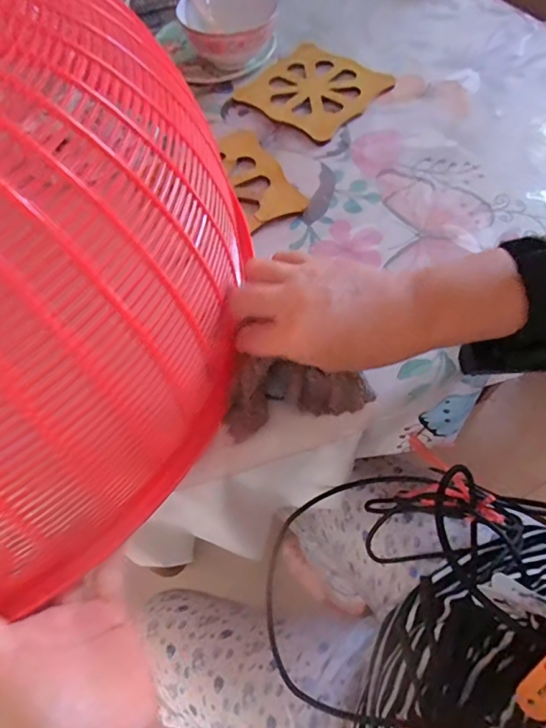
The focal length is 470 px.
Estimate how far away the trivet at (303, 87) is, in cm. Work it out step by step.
Edge pixels: (232, 99), (395, 79)
True size ≈ 19.1 cm
Size in the image = sqrt((395 - 232)^2 + (99 - 79)^2) = 164 px
Depth = focal length * true size / size in the image = 470 * 19.1 / 164 = 54.7 cm
